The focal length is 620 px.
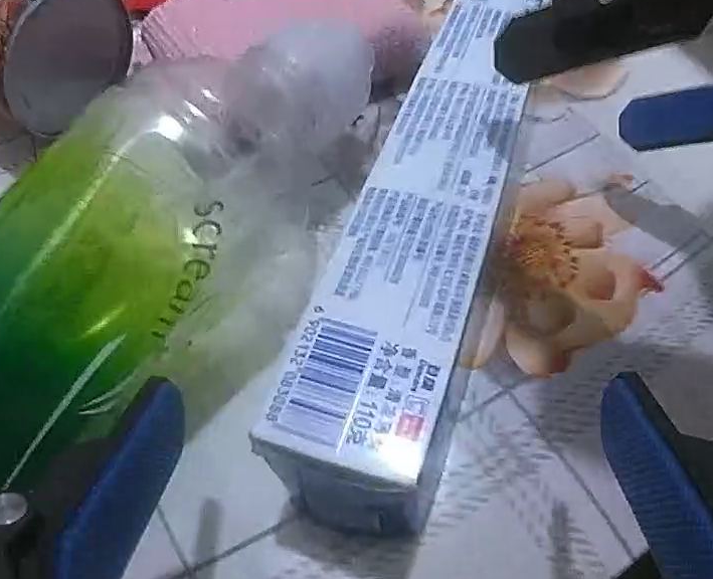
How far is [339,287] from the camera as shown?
0.138m

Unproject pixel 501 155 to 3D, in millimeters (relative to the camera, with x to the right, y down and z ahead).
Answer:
(39, -36, 160)

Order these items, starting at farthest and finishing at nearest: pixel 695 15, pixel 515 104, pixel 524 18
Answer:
pixel 515 104, pixel 524 18, pixel 695 15

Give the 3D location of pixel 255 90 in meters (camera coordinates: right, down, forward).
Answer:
(-0.028, -0.053, 0.161)

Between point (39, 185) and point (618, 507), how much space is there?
0.565ft

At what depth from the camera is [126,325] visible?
0.129 metres

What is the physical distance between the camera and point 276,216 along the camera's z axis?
0.509ft

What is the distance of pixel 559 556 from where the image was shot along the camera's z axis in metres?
0.149

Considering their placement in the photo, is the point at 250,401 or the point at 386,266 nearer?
the point at 386,266

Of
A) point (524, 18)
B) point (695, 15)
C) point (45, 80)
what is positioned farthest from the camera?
point (45, 80)

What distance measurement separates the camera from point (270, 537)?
0.154m

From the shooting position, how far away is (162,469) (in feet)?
0.356

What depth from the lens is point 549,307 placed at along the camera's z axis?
0.189 m

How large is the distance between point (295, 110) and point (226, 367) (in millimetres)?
77

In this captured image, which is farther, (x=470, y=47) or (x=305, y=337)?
(x=470, y=47)

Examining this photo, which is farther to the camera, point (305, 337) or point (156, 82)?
point (156, 82)

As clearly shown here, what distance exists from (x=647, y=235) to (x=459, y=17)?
103 millimetres

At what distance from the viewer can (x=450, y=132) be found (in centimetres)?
16.5

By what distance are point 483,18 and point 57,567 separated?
0.202 metres

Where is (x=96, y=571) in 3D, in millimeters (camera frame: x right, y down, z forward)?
(-38, 41, 77)

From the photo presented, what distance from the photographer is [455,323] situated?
13.3 centimetres

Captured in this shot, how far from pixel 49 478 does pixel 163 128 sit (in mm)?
90

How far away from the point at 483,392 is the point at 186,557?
95 mm
